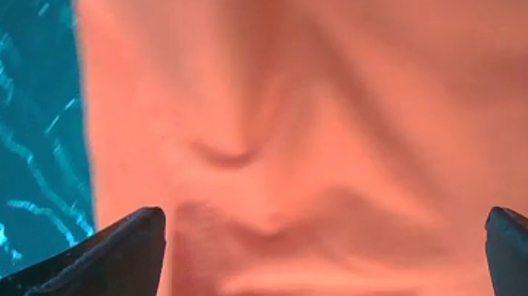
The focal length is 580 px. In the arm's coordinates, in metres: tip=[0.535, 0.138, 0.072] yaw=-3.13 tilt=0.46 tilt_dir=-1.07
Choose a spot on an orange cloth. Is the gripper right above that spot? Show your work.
Orange cloth: pixel (380, 16)
Going straight down, the gripper lands at: (357, 143)
Error right in the picture: about 0.005 m
Error up in the picture: about 0.042 m
Picture right, in the arm's axes = (cos(yaw), sin(yaw)) = (cos(-3.13), sin(-3.13)) = (-1.000, -0.012)
Picture up, in the arm's axes = (-sin(yaw), cos(yaw)) = (0.012, -1.000)
Move = error right * picture right + error up * picture up = 0.005 * (-1.000, -0.012) + 0.042 * (0.012, -1.000) = (-0.004, -0.042) m
Goal = tip + move = (0.535, 0.138) + (-0.004, -0.042) = (0.531, 0.096) m
Length of the move = sqrt((-0.004)^2 + (-0.042)^2) = 0.042 m
Lined up (within 0.02 m)? 0.042 >= 0.02, so no
